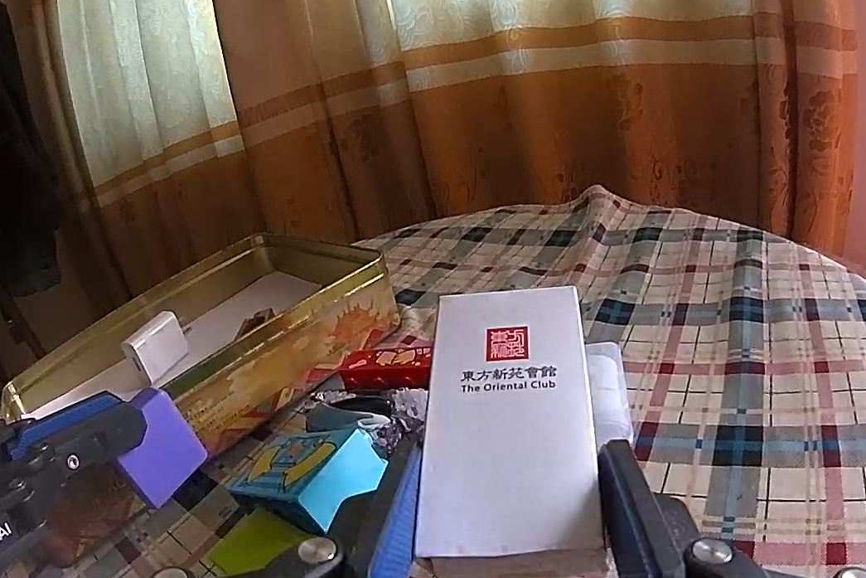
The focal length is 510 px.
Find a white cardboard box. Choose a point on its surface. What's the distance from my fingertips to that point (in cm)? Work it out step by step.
Where the fingertips would meet: pixel (513, 462), depth ≈ 12.9 cm
White cardboard box: pixel (510, 497), depth ≈ 10.2 cm
Forward = object depth − fingertip depth = 10.2 − 12.9 = -2.7 cm
Right of the fingertips ≈ -0.1 cm
Down from the fingertips ≈ 0.0 cm
Distance = √(forward² + right² + down²) = √((-2.7)² + (-0.1)² + 0.0²) = 2.7 cm
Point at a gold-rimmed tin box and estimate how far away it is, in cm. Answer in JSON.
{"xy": [276, 362], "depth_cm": 26.5}
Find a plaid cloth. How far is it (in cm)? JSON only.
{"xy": [810, 425], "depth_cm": 18.6}
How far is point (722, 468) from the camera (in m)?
0.183
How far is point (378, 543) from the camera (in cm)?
8.0
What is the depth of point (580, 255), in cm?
37.5
